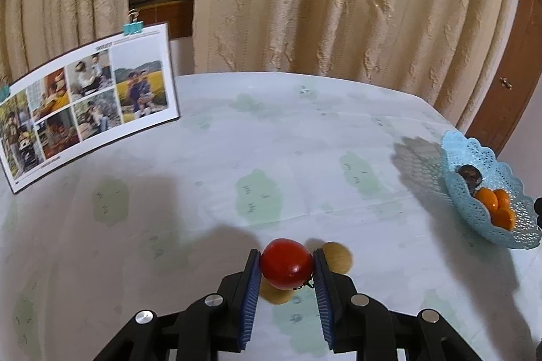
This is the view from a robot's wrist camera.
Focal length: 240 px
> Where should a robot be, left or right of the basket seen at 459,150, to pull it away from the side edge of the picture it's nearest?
left
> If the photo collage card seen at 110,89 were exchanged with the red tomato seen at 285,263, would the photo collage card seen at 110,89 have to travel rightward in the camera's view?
yes
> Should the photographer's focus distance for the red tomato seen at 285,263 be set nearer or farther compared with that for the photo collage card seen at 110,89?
nearer
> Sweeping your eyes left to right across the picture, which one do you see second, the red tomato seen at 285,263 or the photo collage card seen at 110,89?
the red tomato
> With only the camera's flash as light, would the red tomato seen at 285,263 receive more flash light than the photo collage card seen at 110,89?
yes
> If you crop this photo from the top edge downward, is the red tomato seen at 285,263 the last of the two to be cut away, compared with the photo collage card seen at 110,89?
yes
